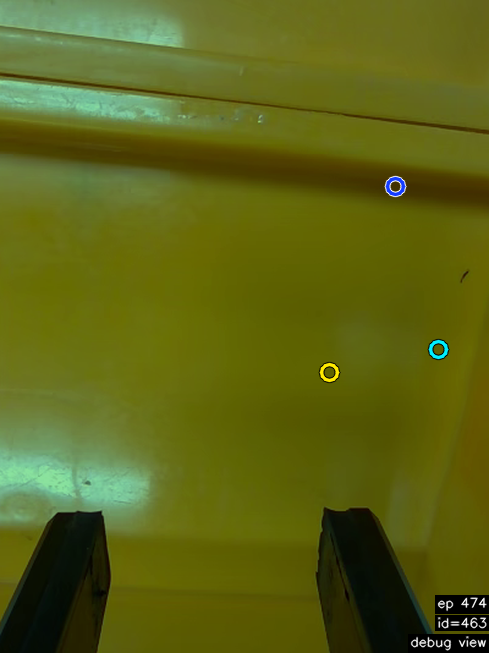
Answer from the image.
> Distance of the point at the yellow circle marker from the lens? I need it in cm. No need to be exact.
27
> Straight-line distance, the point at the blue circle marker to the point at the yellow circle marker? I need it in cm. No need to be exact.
11
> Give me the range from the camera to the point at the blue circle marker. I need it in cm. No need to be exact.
25
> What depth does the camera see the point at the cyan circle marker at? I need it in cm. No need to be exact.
28
